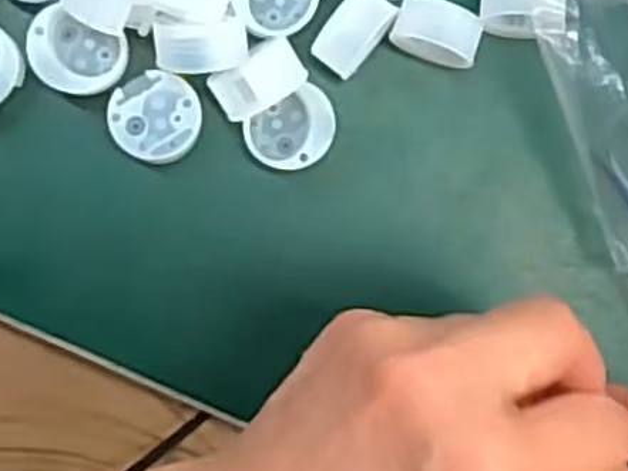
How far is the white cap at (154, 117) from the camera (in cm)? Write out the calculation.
Endpoints: (106, 117), (202, 117)
Real size ≈ 2.9 cm
Size in the image = 202 − 106 = 96 px
Focal length ≈ 950 px
Distance = focal length × real size / size in the image = 950 × 2.9 / 96 = 28.7 cm
